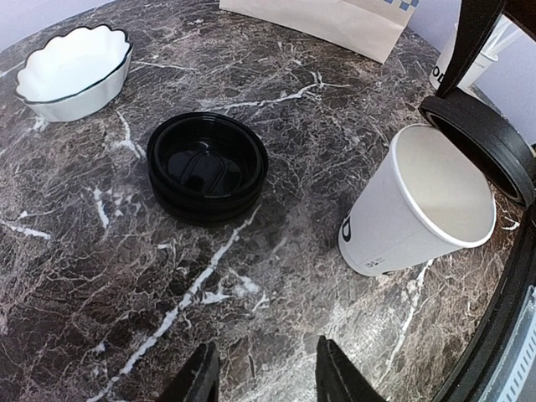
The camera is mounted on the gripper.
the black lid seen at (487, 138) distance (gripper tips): 5.1 inches
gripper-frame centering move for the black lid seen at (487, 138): right by 3.9 inches, up by 2.9 inches
